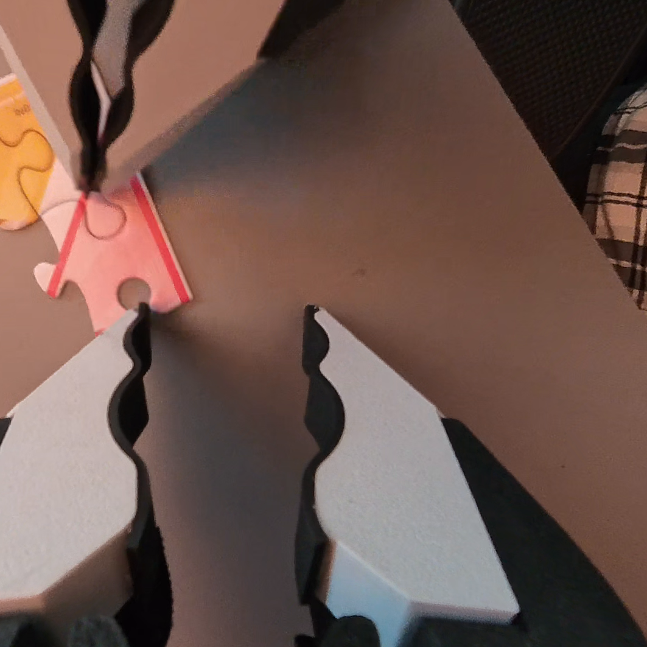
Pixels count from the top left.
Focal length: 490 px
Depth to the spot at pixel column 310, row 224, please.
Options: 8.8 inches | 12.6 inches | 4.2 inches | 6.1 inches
6.1 inches
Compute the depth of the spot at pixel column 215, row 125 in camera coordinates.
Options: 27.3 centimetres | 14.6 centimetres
14.6 centimetres
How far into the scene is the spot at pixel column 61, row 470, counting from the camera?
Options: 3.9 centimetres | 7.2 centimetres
7.2 centimetres
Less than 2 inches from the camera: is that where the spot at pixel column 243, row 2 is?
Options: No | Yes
No
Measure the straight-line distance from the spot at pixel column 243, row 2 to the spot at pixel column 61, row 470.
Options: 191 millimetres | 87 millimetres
87 millimetres
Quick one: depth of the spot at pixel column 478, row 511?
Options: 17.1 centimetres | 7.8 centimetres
7.8 centimetres
